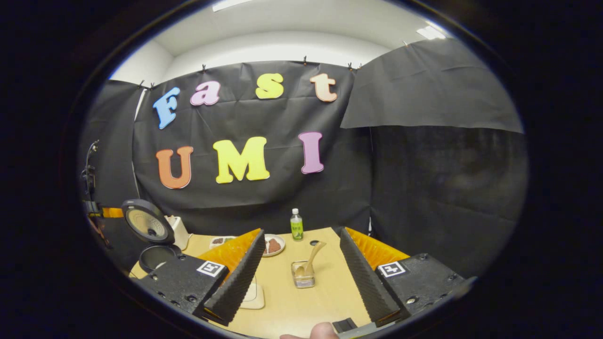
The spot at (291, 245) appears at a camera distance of 0.715m.
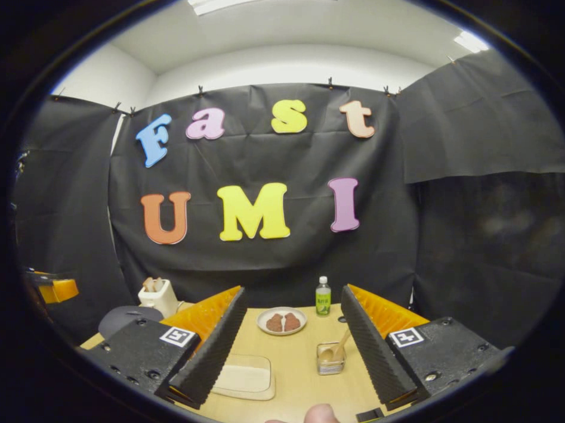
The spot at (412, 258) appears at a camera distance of 0.903m.
